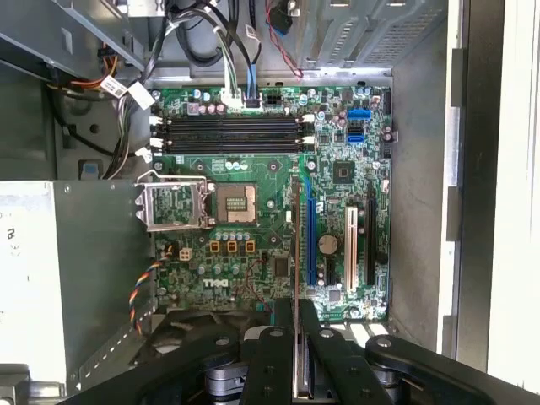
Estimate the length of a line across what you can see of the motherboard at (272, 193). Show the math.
Real span ≈ 22.2 cm
Endpoints: (272, 87), (272, 302)
Apparent span = 302 - 87 = 215 px
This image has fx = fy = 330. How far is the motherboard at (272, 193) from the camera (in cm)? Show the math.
Depth = focal length × real span / apparent span = 330 × 22.2 / 215 = 34.1 cm
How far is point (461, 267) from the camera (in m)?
0.190
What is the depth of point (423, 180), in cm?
26.9
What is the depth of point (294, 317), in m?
0.141
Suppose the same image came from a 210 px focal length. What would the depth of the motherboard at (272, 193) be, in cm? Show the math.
Depth = focal length × real span / apparent span = 210 × 22.2 / 215 = 21.7 cm
